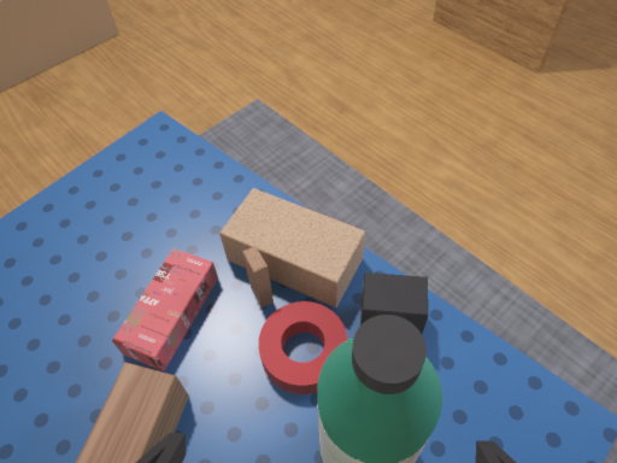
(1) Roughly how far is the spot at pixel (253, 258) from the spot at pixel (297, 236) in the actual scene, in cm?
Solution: 4.5
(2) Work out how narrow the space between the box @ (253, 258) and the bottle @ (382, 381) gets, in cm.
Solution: 10.0
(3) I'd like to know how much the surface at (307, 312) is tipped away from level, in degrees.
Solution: 0
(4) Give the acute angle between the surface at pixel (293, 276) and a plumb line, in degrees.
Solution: 0
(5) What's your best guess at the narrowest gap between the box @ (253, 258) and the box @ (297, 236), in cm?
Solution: 0.6
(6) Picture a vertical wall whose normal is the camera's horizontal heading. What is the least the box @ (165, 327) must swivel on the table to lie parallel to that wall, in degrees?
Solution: 68
